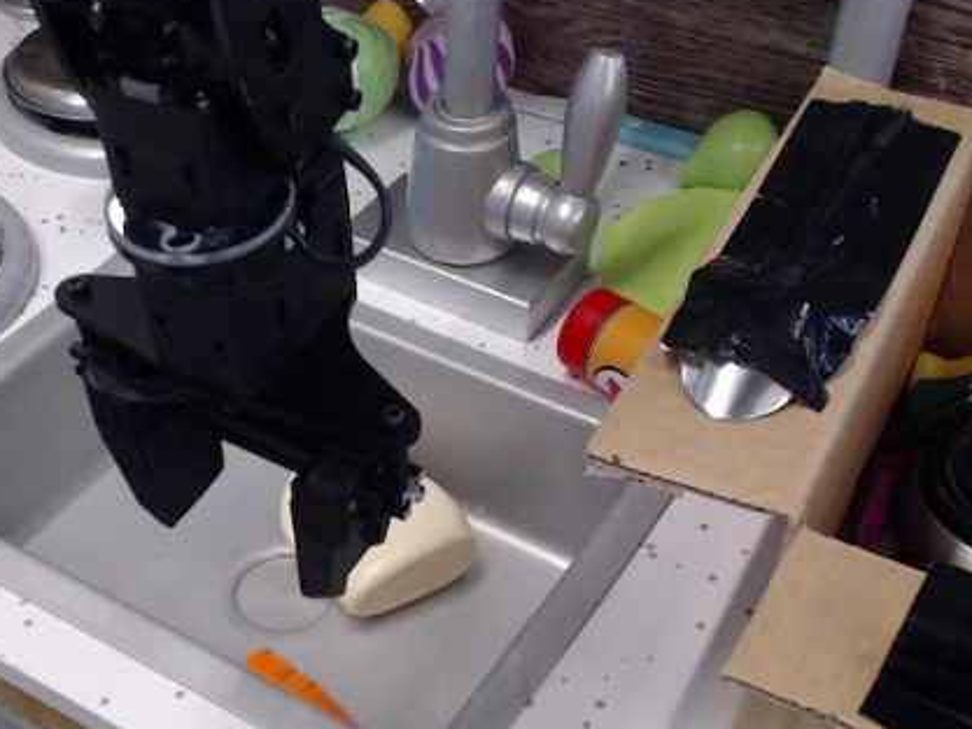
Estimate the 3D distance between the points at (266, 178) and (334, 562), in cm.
9.8
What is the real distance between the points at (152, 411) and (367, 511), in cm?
6.3
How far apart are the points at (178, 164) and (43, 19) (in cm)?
3.6
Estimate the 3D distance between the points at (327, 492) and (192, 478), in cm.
7.6
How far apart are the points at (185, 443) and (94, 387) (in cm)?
3.6
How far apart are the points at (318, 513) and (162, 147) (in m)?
0.10
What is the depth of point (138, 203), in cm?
29.0
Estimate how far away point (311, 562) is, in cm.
35.1
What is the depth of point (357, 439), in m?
0.32
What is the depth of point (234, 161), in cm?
27.7
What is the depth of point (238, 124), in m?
0.27
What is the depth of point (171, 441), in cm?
37.1
